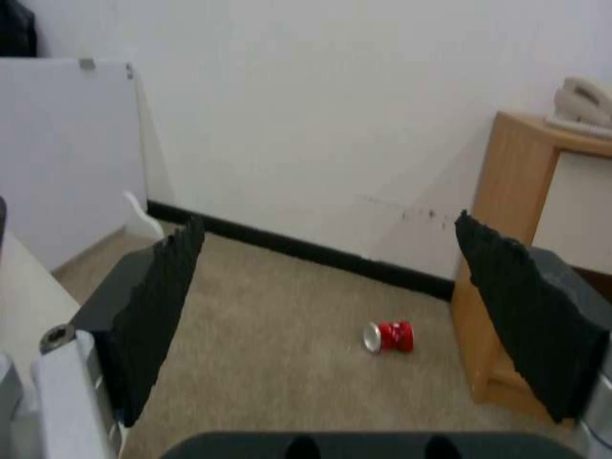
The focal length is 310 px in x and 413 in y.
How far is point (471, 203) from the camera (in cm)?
86.2
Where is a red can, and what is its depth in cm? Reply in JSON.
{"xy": [386, 335], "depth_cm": 75.4}
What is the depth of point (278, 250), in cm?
105.0
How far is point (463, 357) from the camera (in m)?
0.771
